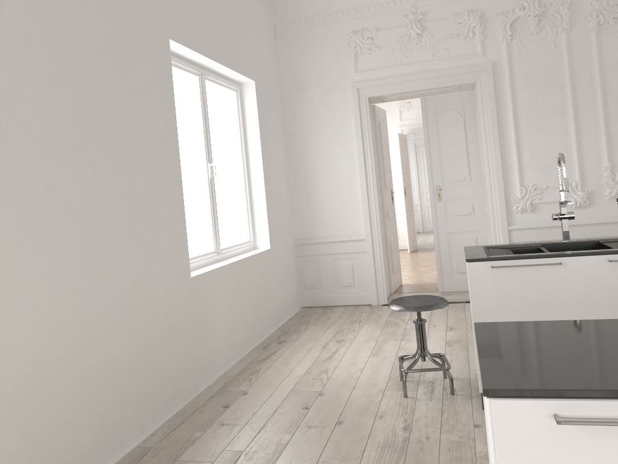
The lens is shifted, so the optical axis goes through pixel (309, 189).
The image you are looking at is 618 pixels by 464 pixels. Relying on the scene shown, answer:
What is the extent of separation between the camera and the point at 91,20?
309 centimetres

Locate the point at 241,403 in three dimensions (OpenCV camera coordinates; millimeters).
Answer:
(-455, 1433, 3576)

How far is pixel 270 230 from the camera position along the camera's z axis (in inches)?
223

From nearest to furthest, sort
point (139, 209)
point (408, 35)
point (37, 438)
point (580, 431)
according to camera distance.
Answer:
point (580, 431)
point (37, 438)
point (139, 209)
point (408, 35)

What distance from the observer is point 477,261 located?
3.12 m

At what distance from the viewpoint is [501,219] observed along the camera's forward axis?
580 cm

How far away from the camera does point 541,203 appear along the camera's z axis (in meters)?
5.72

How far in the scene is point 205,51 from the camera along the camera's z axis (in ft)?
14.9

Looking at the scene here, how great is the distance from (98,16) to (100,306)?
1682 millimetres

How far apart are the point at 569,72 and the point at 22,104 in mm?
5202

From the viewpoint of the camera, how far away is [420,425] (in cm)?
300

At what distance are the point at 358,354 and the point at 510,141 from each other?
2961 millimetres

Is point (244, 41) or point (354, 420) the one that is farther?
point (244, 41)

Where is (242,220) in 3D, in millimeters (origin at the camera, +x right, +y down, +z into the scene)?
(-692, 330, 5589)

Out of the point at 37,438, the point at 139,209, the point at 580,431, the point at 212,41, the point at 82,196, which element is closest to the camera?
the point at 580,431

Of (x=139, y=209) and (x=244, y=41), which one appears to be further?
(x=244, y=41)

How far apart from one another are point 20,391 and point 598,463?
228cm

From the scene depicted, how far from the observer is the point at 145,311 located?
131 inches

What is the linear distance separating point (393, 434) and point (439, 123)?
14.4 ft

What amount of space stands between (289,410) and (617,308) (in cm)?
202

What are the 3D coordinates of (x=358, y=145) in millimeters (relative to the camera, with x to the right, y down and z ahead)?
(572, -511, 6207)

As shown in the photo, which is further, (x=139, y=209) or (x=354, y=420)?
(x=139, y=209)

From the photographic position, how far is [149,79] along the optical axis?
364 centimetres
